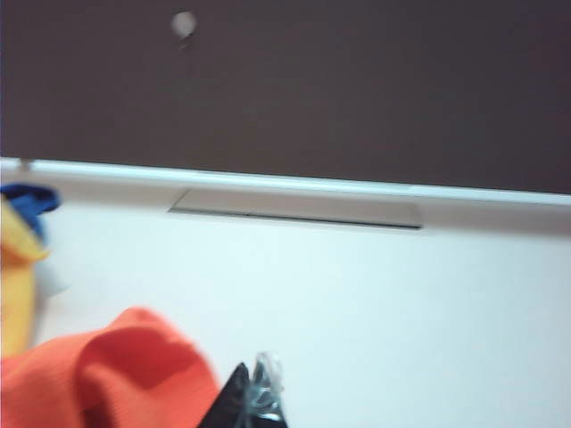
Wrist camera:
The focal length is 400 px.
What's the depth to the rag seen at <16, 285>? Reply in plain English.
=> That's 36 centimeters.
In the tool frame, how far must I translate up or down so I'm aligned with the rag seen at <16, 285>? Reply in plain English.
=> Move 16 centimeters down.
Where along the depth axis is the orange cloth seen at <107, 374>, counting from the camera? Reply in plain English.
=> About 25 centimeters.
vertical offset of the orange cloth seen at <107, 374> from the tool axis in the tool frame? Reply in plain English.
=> 13 centimeters down in the wrist view.
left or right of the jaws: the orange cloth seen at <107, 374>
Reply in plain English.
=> Should be left.
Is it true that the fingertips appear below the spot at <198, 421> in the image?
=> No.
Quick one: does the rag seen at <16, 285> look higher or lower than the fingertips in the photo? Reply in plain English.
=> The rag seen at <16, 285> is higher in the photo.
